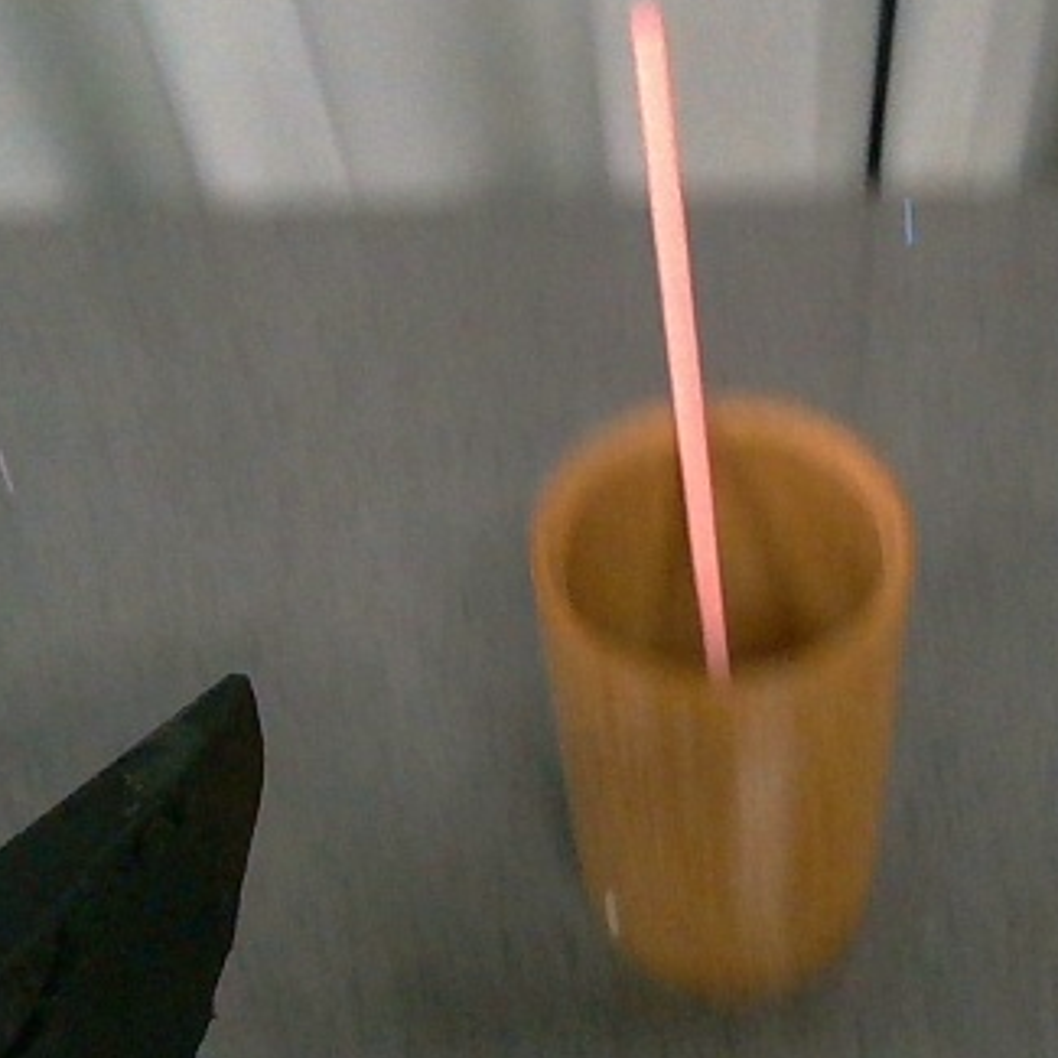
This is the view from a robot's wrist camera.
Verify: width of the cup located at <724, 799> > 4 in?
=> No
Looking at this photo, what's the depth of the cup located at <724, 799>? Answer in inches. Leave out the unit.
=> 10.4
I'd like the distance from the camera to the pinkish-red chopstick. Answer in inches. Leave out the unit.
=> 10.7
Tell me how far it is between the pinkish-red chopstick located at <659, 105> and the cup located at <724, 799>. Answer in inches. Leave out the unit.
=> 5.7
